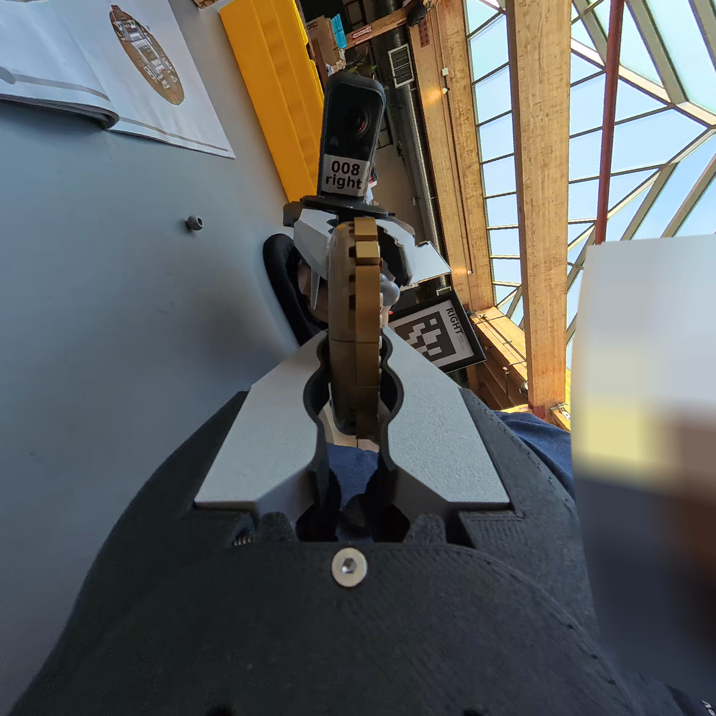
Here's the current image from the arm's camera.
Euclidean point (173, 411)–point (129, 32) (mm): 264
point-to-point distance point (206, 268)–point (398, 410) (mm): 202
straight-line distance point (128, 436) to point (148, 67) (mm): 266
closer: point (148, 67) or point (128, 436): point (128, 436)
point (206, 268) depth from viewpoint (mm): 224
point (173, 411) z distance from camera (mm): 159
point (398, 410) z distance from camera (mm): 88
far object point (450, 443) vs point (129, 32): point (129, 32)
